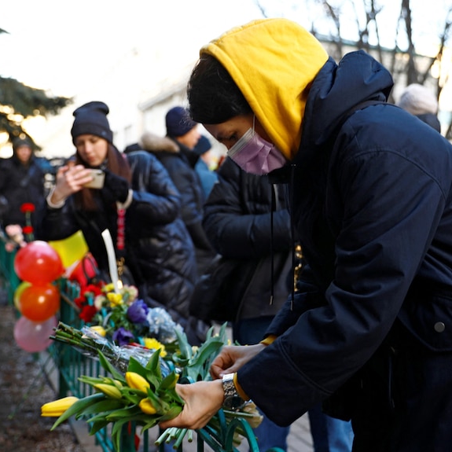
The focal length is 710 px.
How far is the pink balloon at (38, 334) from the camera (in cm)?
507.8
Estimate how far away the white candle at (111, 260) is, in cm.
362.5
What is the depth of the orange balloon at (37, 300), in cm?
499.2
